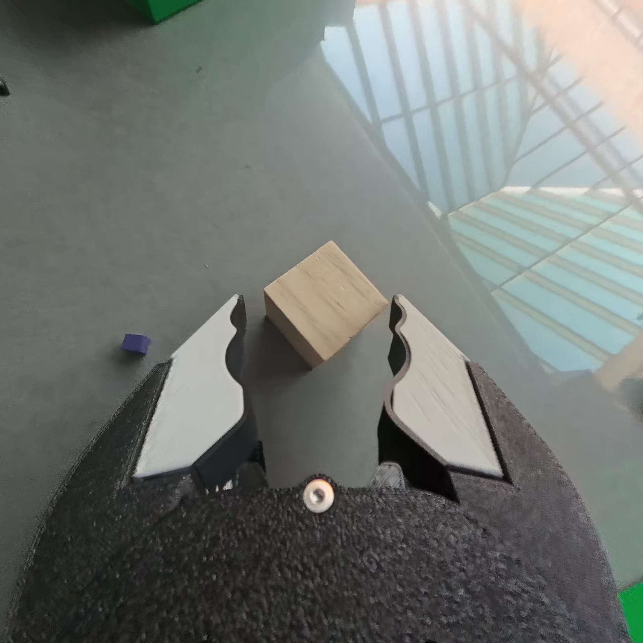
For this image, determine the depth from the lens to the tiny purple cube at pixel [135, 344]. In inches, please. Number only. 6.4
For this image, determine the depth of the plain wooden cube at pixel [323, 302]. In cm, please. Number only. 14.7
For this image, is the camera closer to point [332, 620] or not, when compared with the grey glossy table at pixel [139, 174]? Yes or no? yes
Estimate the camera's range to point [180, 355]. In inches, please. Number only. 3.6
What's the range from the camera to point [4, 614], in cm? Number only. 13.2
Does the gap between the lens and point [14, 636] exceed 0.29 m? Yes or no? no
